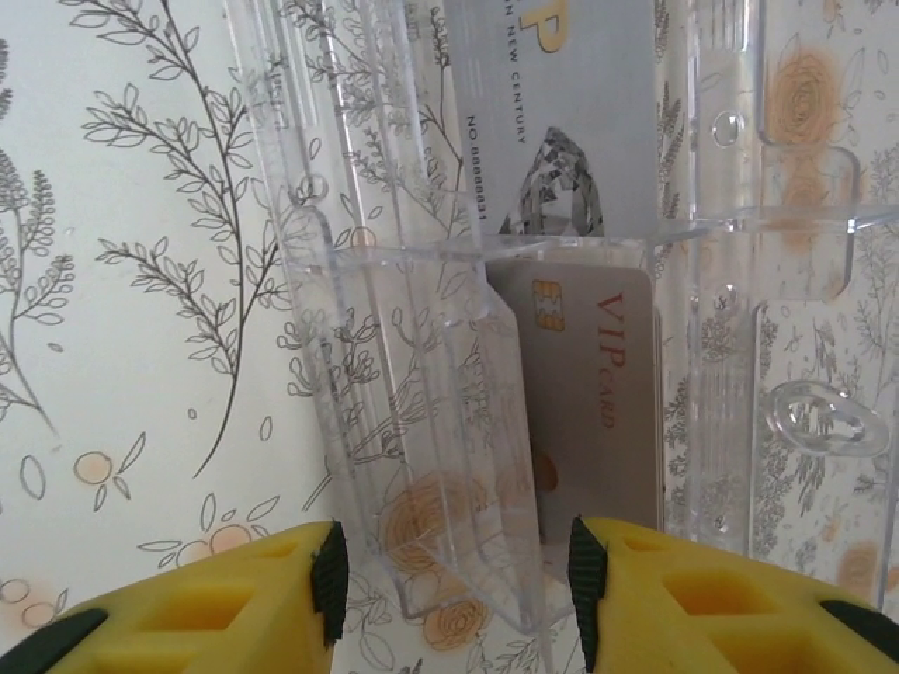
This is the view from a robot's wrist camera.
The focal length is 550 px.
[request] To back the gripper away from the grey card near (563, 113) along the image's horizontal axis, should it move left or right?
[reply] left
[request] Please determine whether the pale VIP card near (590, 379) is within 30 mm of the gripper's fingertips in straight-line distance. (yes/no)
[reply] no
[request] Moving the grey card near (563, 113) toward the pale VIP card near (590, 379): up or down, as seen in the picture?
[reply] down
